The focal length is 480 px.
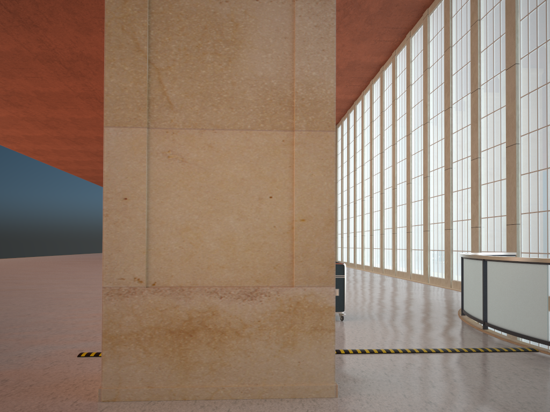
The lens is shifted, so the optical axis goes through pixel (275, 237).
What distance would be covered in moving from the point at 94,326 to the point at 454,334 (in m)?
8.45

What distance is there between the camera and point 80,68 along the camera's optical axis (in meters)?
41.5

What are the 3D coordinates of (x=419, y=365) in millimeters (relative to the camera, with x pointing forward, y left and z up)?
(7963, -2416, -2146)

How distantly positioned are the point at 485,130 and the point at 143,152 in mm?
21651

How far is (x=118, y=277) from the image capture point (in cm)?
611

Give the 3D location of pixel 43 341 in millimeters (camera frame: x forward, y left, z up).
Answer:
(9729, 4733, -2149)

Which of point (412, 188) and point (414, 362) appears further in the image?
point (412, 188)

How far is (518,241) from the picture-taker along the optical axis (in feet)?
67.5

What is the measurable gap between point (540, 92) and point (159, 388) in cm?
1953

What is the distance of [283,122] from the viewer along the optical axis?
631 cm

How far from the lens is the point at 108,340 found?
609 centimetres

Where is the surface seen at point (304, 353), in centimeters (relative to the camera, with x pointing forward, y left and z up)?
(625, -39, -153)

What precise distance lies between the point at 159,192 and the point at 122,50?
1.90 metres

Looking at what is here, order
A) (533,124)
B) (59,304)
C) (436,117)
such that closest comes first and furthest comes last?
(59,304), (533,124), (436,117)

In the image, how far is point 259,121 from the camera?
6293 millimetres

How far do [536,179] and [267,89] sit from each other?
16973 mm

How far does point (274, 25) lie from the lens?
6.33 m

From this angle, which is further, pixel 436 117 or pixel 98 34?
pixel 98 34

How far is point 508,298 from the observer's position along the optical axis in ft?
33.2

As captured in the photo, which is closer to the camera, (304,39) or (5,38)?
(304,39)

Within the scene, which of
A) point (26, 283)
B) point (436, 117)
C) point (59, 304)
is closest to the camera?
point (59, 304)

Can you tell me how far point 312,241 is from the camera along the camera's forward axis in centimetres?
629

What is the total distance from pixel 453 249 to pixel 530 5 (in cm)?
1269
